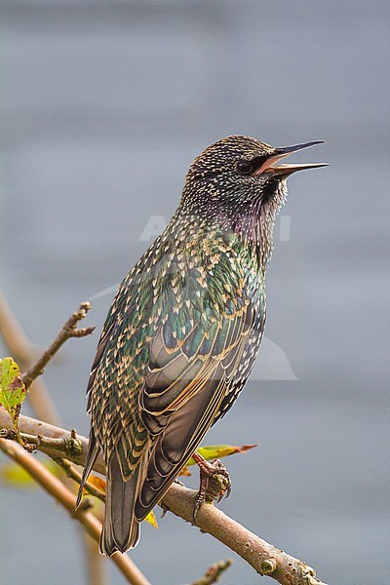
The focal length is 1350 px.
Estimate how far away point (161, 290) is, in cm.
57.0
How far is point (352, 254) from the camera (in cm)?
79.7
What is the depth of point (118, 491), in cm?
56.3
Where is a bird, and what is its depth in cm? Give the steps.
Position in the image: (185, 331)
Edges: (100, 551), (255, 141)
Size in the image = √((255 - 100)² + (551 - 141)²) = 438 px
Real size ≈ 18.5 cm
Distance = focal length × real size / size in the image = 1350 × 18.5 / 438 = 57.0 cm
